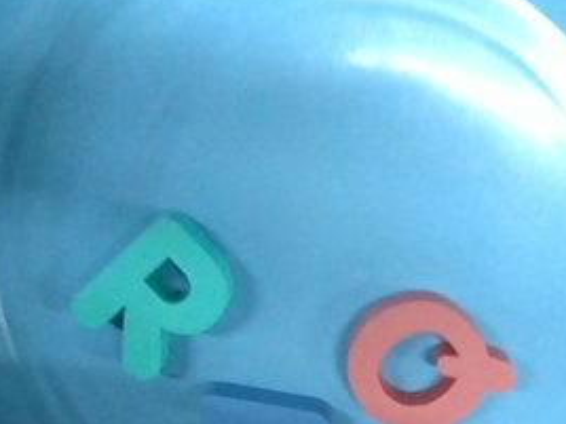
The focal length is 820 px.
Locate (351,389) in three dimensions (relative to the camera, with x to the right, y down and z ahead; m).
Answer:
(0.016, 0.042, 0.191)

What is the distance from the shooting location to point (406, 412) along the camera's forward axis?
0.599ft

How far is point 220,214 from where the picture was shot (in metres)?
0.187

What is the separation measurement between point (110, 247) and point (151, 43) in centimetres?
4.6

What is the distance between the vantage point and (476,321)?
185mm

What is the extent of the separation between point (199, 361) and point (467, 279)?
0.065 meters

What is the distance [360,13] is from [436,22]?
0.016 m

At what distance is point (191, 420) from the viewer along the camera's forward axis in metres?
0.195

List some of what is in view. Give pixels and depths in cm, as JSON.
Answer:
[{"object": "plate", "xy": [404, 62], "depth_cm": 17.7}, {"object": "red round letter", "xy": [421, 361], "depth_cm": 18.5}]

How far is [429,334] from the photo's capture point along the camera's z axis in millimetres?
184

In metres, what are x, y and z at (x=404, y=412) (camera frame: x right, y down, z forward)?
(0.028, 0.046, 0.183)

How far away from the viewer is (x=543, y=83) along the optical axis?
0.175 m

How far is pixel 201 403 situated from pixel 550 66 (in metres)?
0.109

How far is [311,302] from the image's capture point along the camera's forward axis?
18.8 centimetres

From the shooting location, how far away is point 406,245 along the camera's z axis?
18.4cm
